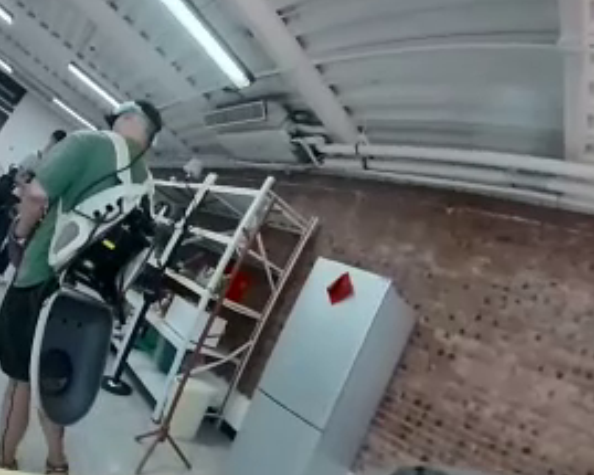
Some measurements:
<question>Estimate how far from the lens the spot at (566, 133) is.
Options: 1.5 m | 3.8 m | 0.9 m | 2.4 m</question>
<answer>1.5 m</answer>
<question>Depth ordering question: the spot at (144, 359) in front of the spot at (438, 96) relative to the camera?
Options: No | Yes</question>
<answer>No</answer>
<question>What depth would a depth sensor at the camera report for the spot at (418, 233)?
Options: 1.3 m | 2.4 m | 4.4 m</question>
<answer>2.4 m</answer>
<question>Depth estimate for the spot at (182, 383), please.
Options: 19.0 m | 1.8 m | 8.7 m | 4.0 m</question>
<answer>1.8 m</answer>
